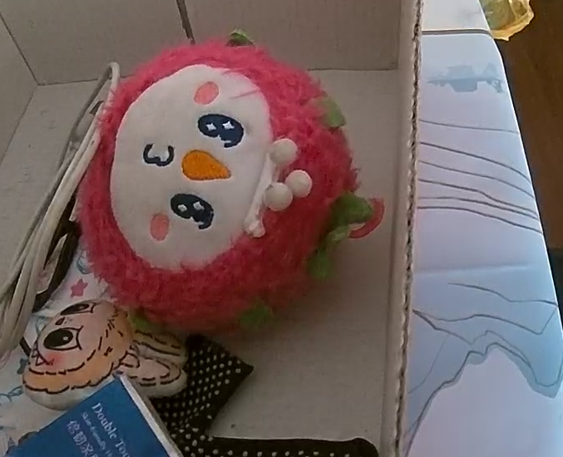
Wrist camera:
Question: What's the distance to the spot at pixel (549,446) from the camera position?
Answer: 18.0 centimetres

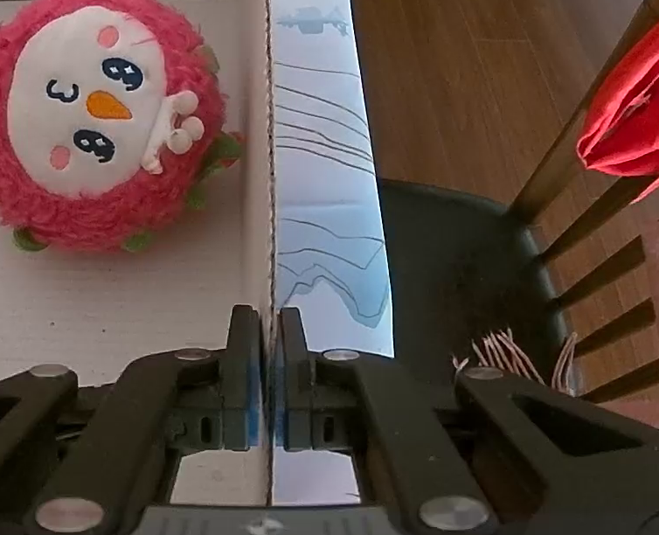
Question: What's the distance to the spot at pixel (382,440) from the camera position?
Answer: 7.6 centimetres

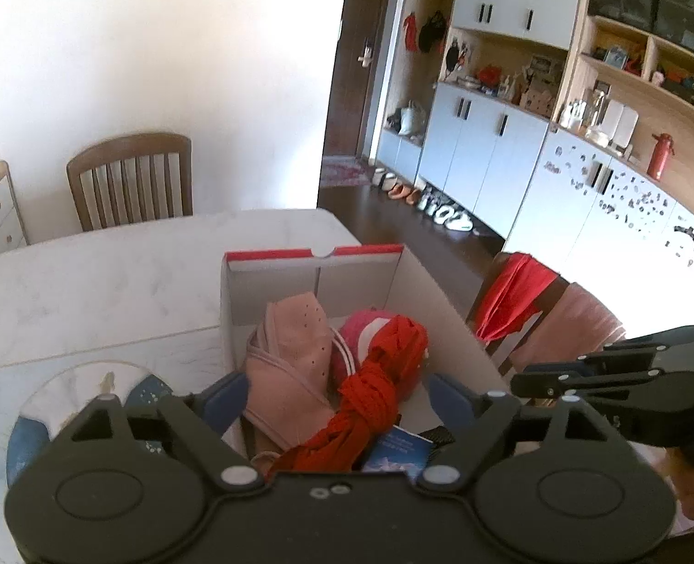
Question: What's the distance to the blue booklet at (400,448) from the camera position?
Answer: 22.8 centimetres

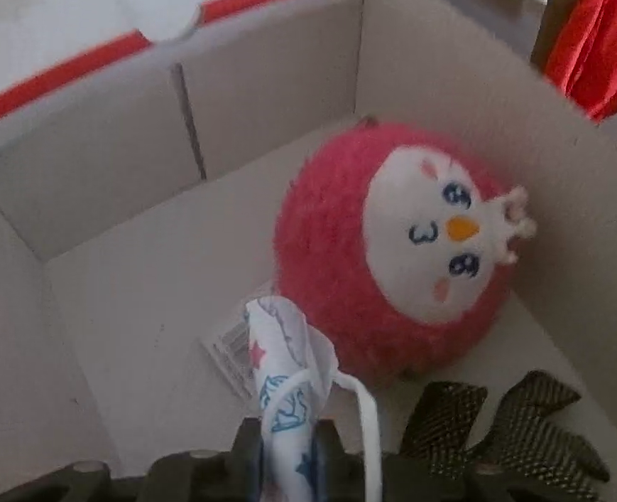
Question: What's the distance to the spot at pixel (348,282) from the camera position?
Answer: 16.0 centimetres

